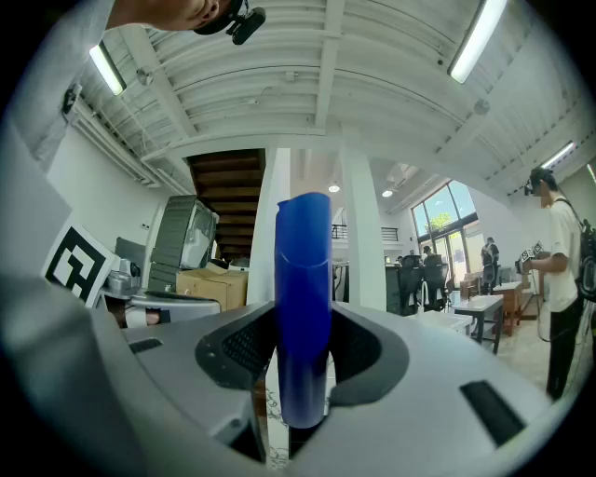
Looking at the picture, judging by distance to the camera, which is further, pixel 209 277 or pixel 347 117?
pixel 347 117

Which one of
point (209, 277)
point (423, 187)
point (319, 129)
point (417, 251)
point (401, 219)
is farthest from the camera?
point (401, 219)

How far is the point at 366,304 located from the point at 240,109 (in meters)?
2.31

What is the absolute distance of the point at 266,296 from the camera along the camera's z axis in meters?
1.31

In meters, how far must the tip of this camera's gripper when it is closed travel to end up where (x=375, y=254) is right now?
1.03

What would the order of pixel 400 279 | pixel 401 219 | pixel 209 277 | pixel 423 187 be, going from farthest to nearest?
pixel 401 219, pixel 423 187, pixel 400 279, pixel 209 277

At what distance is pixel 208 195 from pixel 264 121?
156.2 cm

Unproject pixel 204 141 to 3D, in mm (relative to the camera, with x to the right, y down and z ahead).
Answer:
(-1231, -1178, 1376)

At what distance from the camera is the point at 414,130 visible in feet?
4.21

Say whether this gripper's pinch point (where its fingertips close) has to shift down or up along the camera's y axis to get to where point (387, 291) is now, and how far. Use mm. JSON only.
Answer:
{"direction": "down", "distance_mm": 513}

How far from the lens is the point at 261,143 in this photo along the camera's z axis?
4.903 feet

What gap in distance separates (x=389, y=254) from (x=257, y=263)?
6.68m

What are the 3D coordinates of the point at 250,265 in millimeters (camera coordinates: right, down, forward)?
(-437, 267, 1156)

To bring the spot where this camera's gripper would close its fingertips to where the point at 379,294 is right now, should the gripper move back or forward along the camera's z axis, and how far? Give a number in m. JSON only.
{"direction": "forward", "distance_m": 0.779}

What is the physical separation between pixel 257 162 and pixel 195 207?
103.4 cm

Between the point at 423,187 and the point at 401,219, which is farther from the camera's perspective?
the point at 401,219

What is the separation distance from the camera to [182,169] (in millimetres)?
1793

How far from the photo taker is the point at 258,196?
2196mm

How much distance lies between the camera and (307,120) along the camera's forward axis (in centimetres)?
140.5

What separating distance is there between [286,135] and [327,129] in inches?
19.24

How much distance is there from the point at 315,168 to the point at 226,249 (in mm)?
3714

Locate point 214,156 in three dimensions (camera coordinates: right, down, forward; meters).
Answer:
(-1.331, -1.195, 1.787)

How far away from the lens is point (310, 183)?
17.450 ft

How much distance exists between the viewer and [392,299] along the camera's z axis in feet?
3.93

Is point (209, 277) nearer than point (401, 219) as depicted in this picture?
Yes

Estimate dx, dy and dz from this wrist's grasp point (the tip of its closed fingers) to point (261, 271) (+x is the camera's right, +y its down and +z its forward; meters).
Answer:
(-0.343, 0.272, 1.063)

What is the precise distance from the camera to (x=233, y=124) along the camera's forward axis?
141.2 cm
